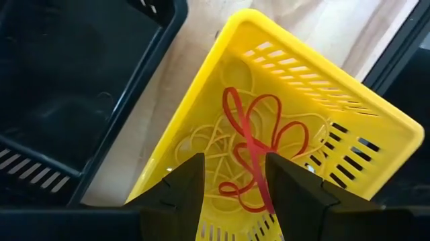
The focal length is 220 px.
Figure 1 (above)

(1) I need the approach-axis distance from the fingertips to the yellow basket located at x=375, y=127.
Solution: 0.015 m
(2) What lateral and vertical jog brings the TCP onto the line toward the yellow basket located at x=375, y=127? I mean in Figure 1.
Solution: 0.077 m to the right, then 0.012 m up
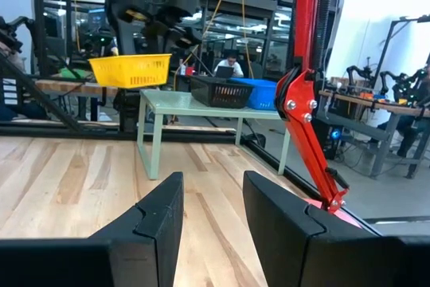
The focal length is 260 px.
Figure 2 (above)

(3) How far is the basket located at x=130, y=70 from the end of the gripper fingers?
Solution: 0.425 m
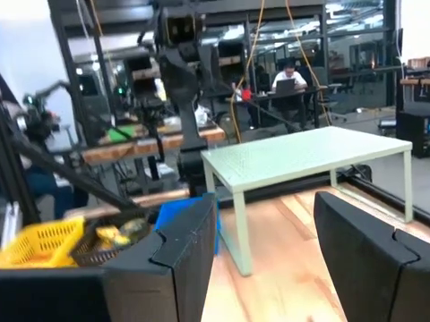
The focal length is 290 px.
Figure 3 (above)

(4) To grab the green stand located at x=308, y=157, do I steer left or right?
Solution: right
